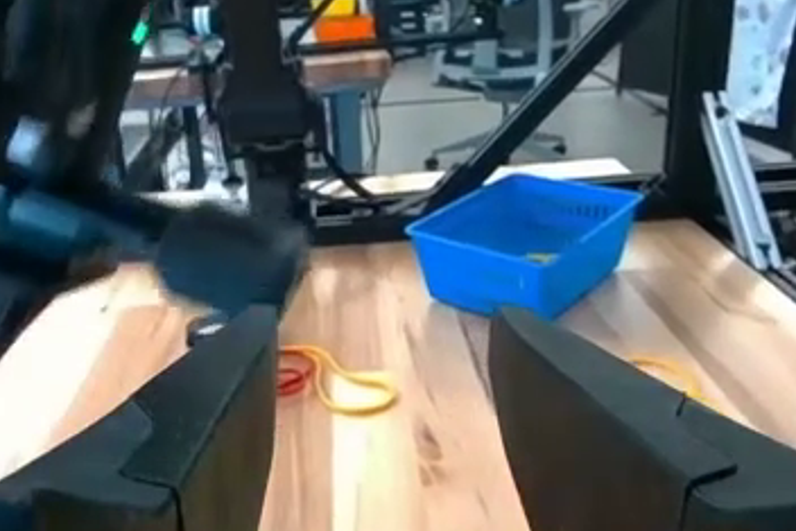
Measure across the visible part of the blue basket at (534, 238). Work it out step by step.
Actual size: about 15.3 cm
Opposite edges: (411, 238), (619, 251)
Size in the image = sqrt((619 - 411)^2 + (251 - 238)^2) = 208 px
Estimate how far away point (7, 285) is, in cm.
18.0
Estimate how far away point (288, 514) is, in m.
0.352
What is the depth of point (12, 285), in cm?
17.9
